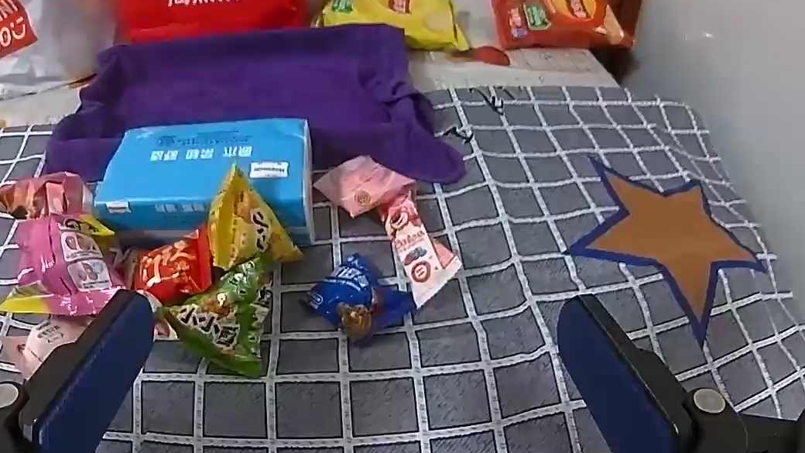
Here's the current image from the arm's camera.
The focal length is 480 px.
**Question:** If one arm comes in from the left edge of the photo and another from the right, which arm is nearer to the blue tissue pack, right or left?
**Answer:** left

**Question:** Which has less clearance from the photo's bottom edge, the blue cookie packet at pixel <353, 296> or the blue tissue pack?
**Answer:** the blue cookie packet

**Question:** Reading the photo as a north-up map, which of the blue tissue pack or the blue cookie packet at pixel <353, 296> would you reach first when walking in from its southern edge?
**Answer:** the blue cookie packet

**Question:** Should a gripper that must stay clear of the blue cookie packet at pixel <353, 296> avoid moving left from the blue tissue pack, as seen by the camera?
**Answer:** no

